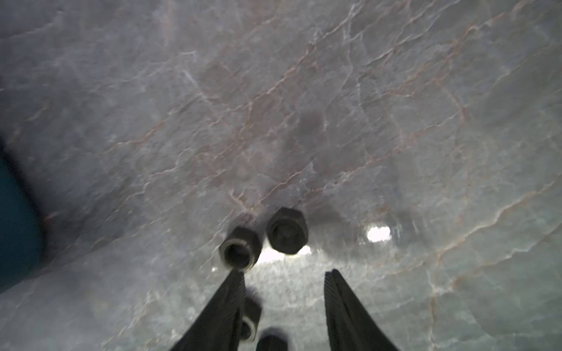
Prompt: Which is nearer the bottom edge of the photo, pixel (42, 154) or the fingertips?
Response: the fingertips

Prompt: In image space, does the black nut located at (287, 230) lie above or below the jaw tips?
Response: above

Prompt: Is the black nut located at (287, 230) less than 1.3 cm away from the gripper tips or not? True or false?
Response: false

